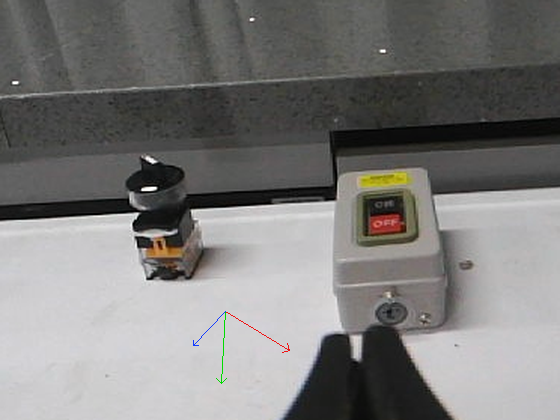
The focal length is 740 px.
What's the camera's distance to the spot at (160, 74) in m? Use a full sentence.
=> The spot at (160, 74) appears at a camera distance of 0.528 m.
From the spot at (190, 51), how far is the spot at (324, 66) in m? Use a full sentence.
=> Taking depth into account, the spot at (190, 51) and the spot at (324, 66) are 0.119 m apart.
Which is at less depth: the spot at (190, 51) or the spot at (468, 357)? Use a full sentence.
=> Looking at the spot at (190, 51) and the spot at (468, 357), the camera sits closer to the spot at (468, 357).
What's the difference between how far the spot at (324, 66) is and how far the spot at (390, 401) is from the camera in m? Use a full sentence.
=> The depth of the spot at (324, 66) minus the depth of the spot at (390, 401) comes out to 0.415 m.
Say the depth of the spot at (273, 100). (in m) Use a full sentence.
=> Measured from the camera, the spot at (273, 100) is 0.497 m away.
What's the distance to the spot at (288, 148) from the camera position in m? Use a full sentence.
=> The distance between the lens and the spot at (288, 148) is 0.525 m.
